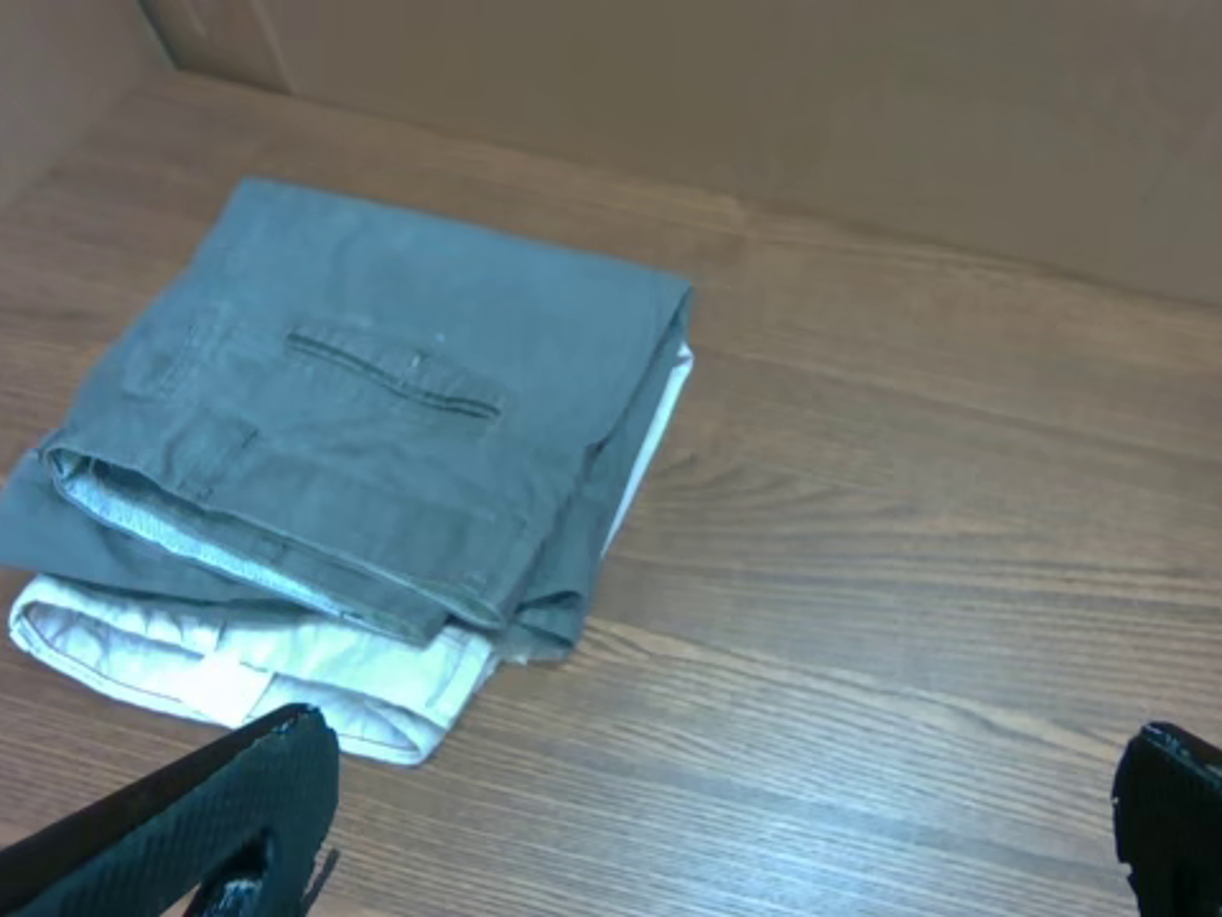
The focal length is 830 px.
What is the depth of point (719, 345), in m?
0.58
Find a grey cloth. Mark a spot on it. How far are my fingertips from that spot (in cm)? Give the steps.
Where the fingertips would meet: at (725, 754), depth ~ 9.5 cm
Grey cloth: at (342, 447), depth ~ 42.1 cm
Forward = object depth - fingertip depth = 42.1 - 9.5 = 32.6 cm
Right of the fingertips ~ -19.9 cm
Down from the fingertips ~ -4.1 cm
Total distance = sqrt(forward**2 + right**2 + down**2) = sqrt(32.6**2 + (-19.9)**2 + (-4.1)**2) = 38.4 cm
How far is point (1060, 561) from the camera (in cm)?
52.0
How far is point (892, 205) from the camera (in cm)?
64.3
